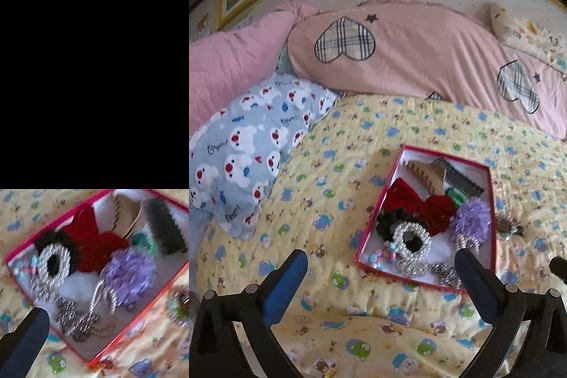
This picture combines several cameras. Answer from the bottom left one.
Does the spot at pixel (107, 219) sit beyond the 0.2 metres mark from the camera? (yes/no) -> Yes
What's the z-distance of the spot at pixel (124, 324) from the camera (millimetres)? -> From the viewpoint of this photo, the spot at pixel (124, 324) is 276 millimetres away.
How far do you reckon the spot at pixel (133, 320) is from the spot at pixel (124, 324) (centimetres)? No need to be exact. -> The 3D distance between the spot at pixel (133, 320) and the spot at pixel (124, 324) comes to 3 centimetres.
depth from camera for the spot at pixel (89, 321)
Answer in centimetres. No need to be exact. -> The camera is separated from the spot at pixel (89, 321) by 28 centimetres.
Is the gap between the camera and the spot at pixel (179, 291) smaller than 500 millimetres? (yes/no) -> Yes
